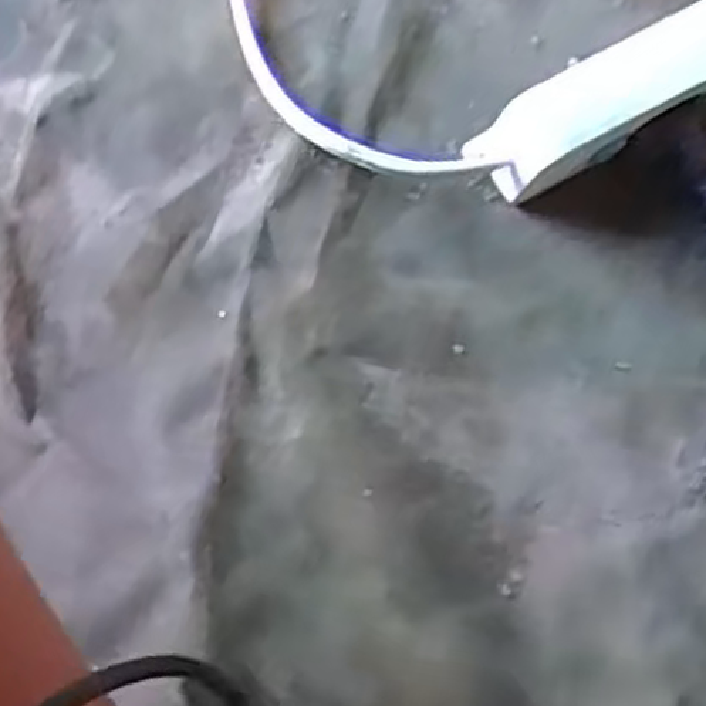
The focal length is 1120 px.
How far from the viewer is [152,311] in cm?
45.1

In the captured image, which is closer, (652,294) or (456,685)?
(456,685)

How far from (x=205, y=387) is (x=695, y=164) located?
21.3 centimetres

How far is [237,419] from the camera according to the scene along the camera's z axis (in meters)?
0.44

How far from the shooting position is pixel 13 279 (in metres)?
0.45

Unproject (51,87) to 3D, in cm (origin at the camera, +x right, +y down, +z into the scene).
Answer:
(-12.9, -11.3, 48.3)

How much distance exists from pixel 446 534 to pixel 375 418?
0.05 meters

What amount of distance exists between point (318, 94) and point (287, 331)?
0.10m

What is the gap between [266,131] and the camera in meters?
0.48

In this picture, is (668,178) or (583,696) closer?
(583,696)

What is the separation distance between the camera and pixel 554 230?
0.49 metres

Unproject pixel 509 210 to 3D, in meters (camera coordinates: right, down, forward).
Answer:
(0.064, -0.058, 0.489)

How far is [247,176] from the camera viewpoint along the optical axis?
1.557 ft

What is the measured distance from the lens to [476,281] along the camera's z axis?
47.2cm

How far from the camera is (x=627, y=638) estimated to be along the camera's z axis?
415 mm

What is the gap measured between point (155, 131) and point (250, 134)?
4.1cm

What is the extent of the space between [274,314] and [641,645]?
0.19 metres

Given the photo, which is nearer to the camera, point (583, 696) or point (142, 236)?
point (583, 696)

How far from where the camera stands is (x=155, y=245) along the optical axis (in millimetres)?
461

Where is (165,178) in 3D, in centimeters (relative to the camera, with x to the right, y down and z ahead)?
(-7.9, -7.2, 47.3)

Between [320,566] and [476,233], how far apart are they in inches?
6.17
